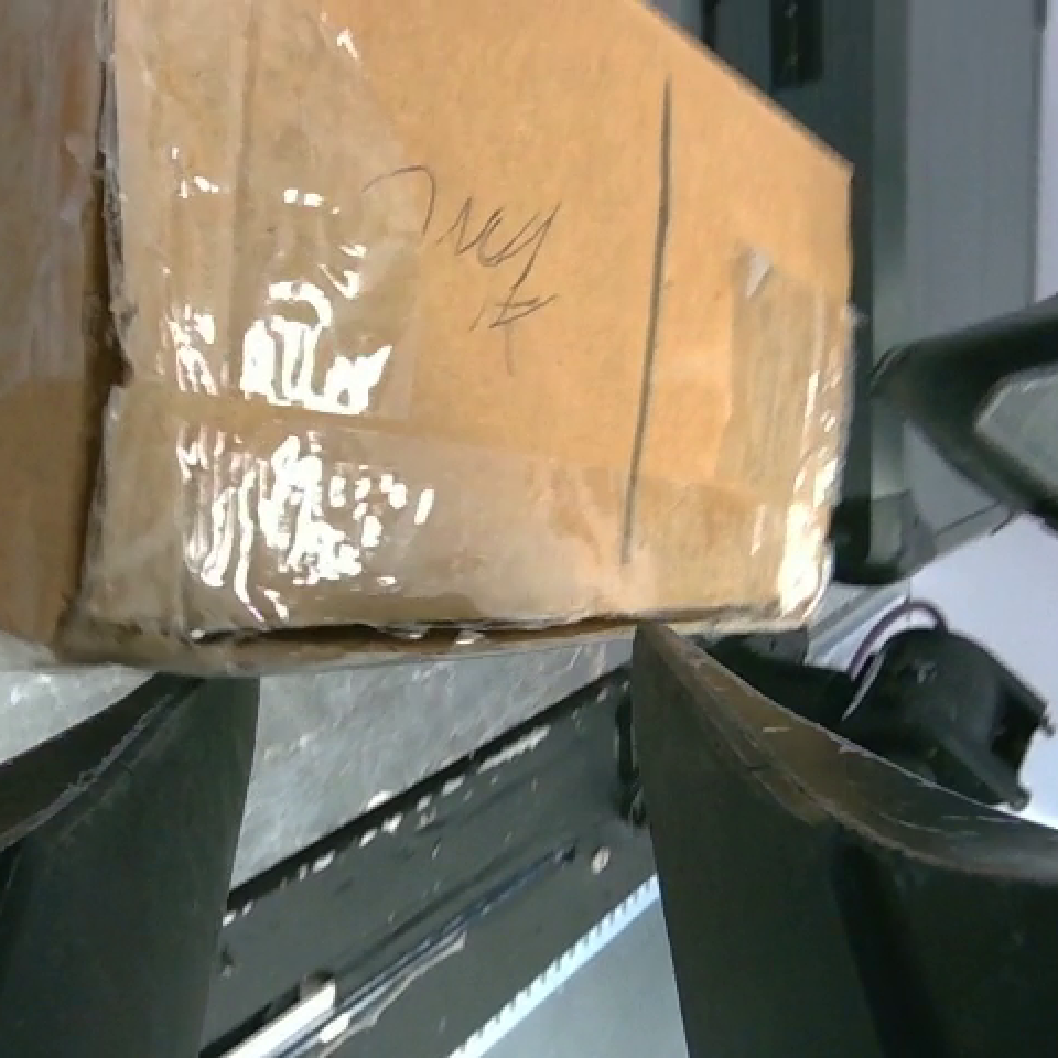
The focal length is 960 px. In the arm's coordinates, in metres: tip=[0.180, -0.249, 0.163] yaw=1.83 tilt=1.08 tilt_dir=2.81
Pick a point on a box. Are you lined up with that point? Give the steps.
Box: pixel (305, 340)
Where the gripper would land if lowered straight down: (441, 650)
Offset right in the image ≈ -0.036 m
Offset up in the image ≈ 0.044 m
Image right, in the arm's axes = (cos(yaw), sin(yaw)) = (cos(1.83), sin(1.83)) = (-0.256, 0.967)
Image up, in the arm's axes = (-sin(yaw), cos(yaw)) = (-0.967, -0.256)
Move = offset right · image right + offset up · image up = -0.036 · (-0.256, 0.967) + 0.044 · (-0.967, -0.256) = (-0.033, -0.046) m
Target = tip + move = (0.180, -0.249) + (-0.033, -0.046) = (0.147, -0.295) m
Length of the move = √((-0.033)² + (-0.046)²) = 0.057 m
Lined up (within 0.02 m)? 0.057 ≥ 0.02, so no
